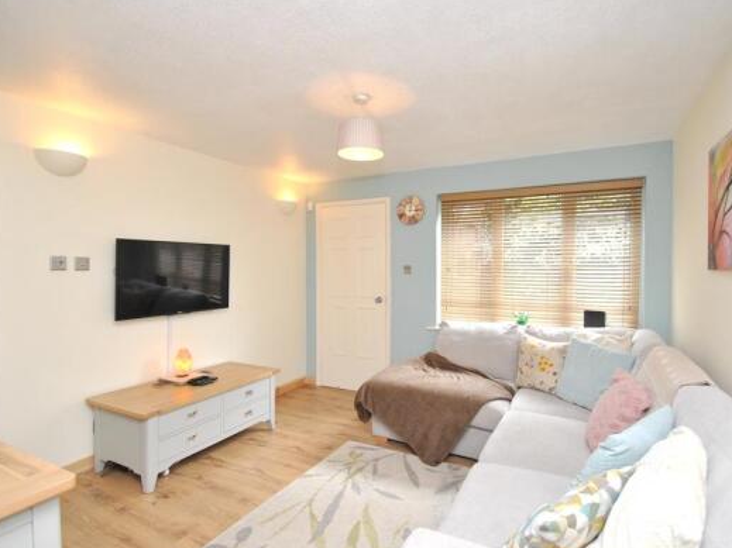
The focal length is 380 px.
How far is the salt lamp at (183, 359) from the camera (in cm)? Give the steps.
Opposite edges: (183, 347), (183, 375)
True size ≈ 21.3 cm
Apparent size = 375 − 347 = 28 px
Depth = focal length × true size ÷ apparent size = 380 × 21.3 ÷ 28 = 289.1 cm
